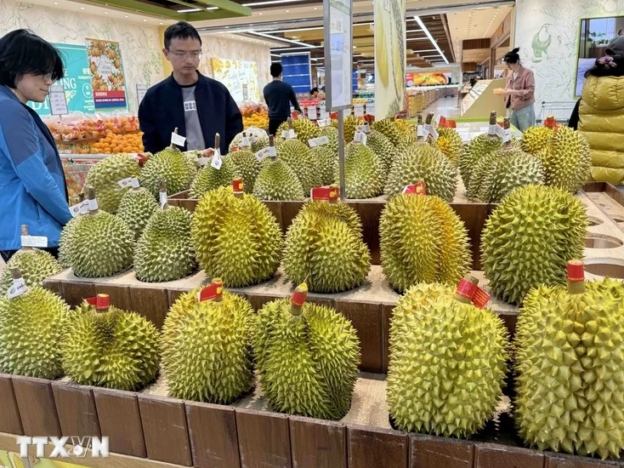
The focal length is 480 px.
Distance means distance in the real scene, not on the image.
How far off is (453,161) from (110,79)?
31.7 ft

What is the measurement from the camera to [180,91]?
12.7 feet

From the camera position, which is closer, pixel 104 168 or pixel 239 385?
pixel 239 385

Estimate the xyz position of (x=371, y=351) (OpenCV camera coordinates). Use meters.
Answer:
(0.20, 0.39, 1.59)

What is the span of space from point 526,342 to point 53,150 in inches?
116

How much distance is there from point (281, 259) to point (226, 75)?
44.7ft

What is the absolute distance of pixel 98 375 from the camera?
4.78ft

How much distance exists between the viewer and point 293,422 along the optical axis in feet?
3.99

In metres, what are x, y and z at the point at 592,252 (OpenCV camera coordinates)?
(1.02, 0.07, 1.74)

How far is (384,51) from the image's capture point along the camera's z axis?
83.1 inches

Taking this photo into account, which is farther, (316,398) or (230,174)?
(230,174)

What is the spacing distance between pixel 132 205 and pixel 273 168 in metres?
0.65

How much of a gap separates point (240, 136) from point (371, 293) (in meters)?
1.87

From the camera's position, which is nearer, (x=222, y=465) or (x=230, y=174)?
(x=222, y=465)

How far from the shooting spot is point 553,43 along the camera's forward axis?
370 inches

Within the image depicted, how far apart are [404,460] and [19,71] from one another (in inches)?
111

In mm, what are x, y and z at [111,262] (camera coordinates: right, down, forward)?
(-781, 111, 1886)

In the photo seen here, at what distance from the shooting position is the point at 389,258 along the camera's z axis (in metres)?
1.57

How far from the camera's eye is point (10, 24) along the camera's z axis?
26.5ft

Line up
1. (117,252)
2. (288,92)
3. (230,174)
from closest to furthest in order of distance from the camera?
(117,252) < (230,174) < (288,92)

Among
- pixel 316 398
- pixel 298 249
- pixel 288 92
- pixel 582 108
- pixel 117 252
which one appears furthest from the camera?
pixel 288 92

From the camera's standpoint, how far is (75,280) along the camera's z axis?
6.11ft

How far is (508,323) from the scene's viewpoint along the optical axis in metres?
1.39
